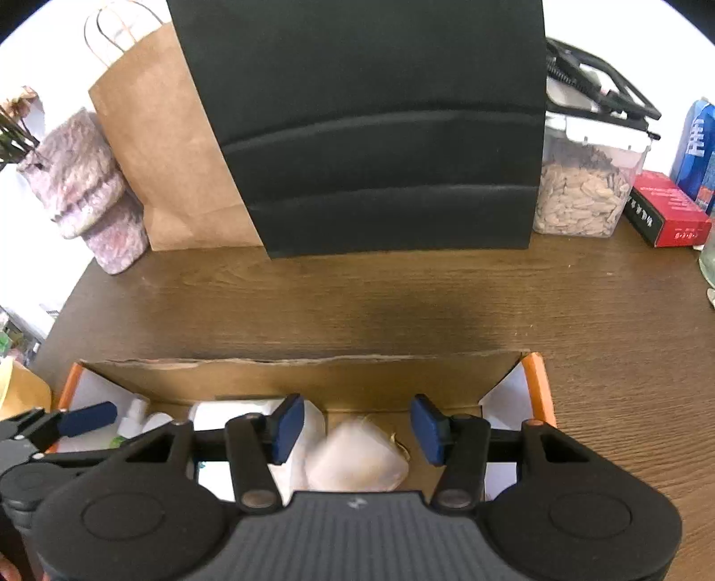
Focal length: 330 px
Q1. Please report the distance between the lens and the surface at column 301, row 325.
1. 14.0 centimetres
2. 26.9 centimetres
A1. 2

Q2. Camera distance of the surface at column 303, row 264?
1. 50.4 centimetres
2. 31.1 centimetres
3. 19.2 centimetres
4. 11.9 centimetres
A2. 2

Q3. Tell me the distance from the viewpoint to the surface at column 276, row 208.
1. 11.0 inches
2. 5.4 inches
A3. 1

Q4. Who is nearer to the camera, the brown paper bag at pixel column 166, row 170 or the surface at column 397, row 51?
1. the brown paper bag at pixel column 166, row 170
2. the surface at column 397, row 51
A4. 2

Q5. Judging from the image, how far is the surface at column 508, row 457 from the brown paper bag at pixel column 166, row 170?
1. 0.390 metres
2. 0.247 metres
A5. 1

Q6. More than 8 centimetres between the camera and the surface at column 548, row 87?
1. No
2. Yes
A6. 2

